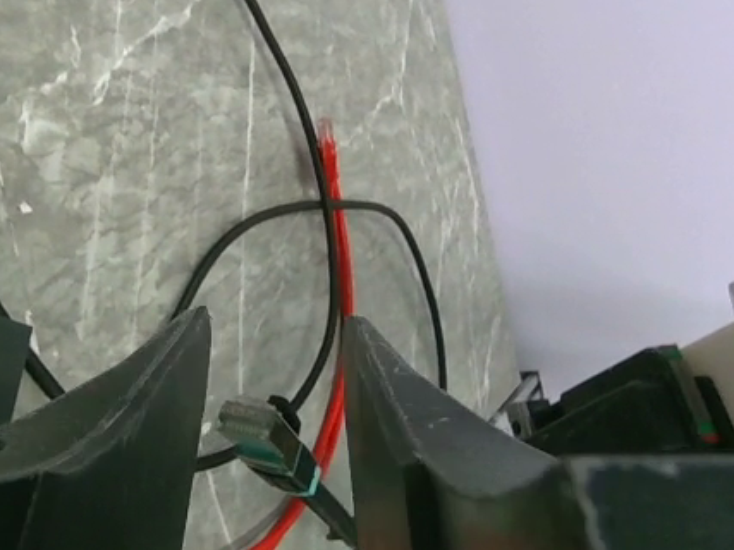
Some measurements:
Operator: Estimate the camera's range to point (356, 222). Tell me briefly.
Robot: I'd estimate 51.0 cm.
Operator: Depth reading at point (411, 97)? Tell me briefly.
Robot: Its depth is about 63.6 cm.
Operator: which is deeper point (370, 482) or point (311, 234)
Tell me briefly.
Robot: That's point (311, 234).
